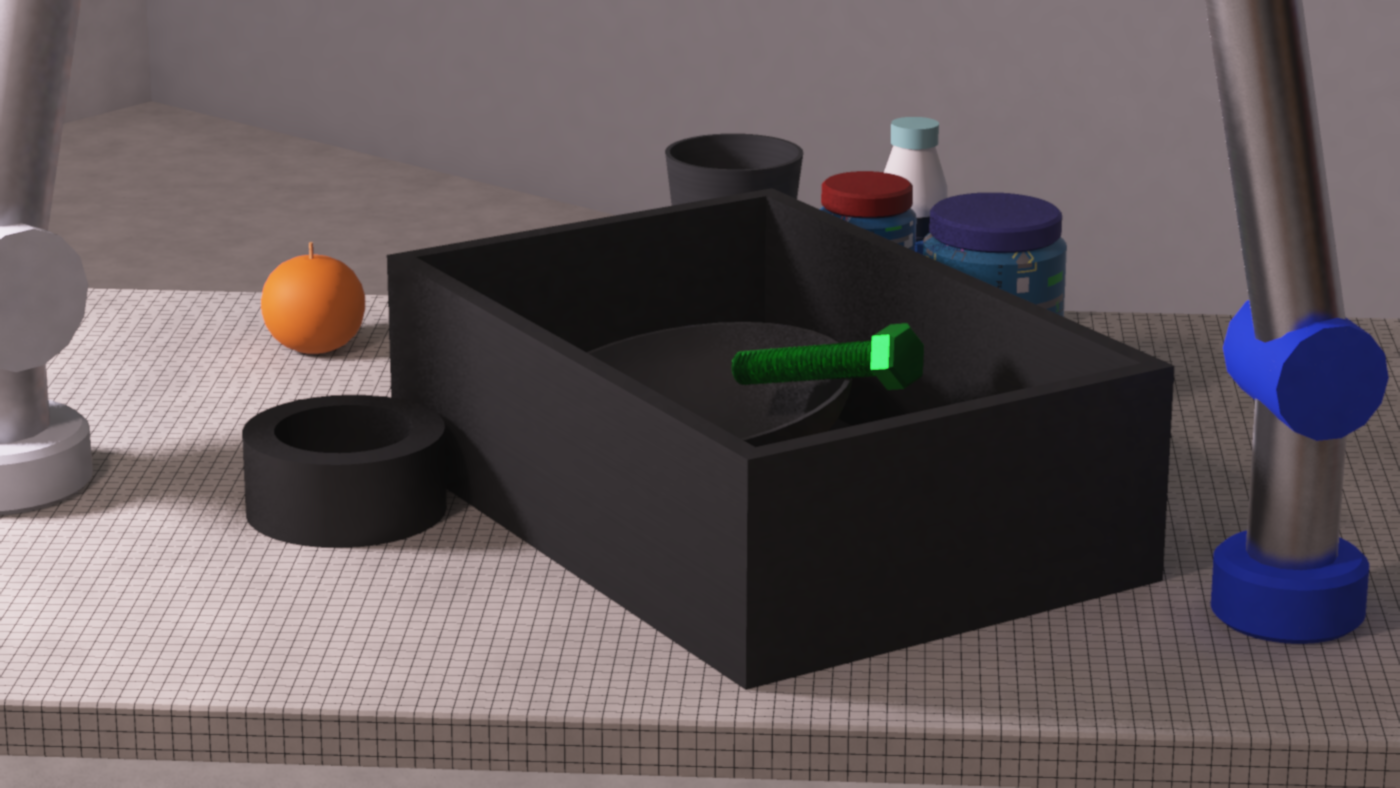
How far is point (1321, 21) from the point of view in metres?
4.31

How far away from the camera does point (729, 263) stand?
6.503 ft

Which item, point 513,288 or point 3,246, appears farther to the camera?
point 513,288

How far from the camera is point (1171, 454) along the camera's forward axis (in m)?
1.91

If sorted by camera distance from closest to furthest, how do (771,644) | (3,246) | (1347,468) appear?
(771,644) < (3,246) < (1347,468)

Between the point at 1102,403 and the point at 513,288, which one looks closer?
the point at 1102,403

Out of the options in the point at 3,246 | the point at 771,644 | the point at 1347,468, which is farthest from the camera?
the point at 1347,468

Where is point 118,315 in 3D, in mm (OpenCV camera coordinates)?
(-378, -51, 2144)

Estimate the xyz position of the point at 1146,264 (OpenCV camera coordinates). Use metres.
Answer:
(0.621, -0.180, 4.587)

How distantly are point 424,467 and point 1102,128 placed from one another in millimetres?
2907

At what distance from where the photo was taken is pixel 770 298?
1999mm

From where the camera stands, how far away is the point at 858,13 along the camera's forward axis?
4796 millimetres

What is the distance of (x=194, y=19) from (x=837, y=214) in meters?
3.90

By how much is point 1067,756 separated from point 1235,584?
0.15m

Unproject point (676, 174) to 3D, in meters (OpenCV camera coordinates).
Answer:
(-0.015, -0.139, 2.085)

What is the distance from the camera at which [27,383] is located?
5.975ft

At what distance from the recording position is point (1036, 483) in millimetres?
1667

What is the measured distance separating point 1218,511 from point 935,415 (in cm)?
27.2

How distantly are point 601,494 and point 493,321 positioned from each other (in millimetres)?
130

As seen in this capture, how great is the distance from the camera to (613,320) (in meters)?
1.95

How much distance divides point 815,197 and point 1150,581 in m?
3.23

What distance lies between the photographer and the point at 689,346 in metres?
1.92

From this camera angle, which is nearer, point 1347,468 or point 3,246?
point 3,246
